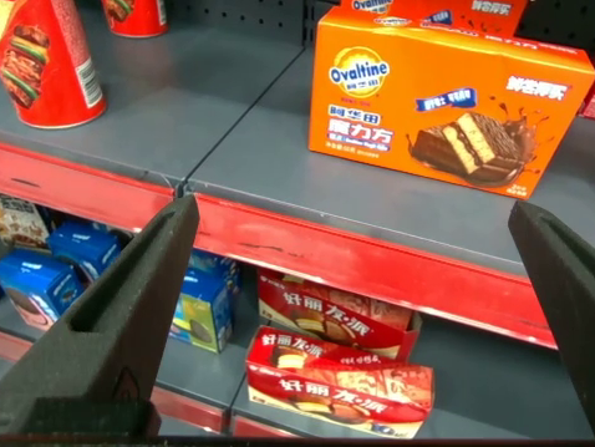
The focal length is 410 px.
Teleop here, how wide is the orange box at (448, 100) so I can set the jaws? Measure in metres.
It's about 0.108 m across.

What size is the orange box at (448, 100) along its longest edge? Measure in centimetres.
17.7 cm end to end.

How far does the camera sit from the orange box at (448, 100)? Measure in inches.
The depth is 11.2 in.

